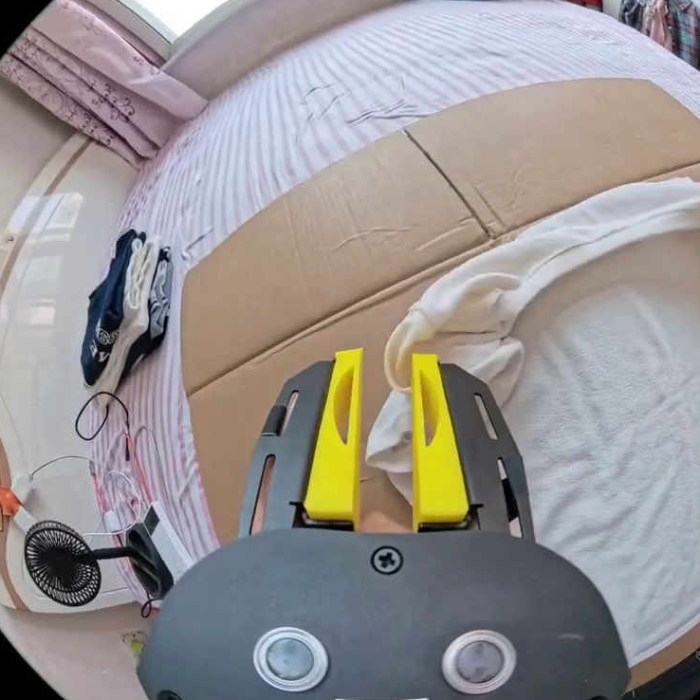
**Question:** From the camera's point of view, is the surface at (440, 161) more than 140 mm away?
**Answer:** yes

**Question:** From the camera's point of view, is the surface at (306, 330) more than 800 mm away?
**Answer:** no

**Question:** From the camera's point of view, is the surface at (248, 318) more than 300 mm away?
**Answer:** yes

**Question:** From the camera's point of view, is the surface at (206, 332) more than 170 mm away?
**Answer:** yes

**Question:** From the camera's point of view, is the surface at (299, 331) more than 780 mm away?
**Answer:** no

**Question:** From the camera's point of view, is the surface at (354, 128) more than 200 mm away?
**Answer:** yes

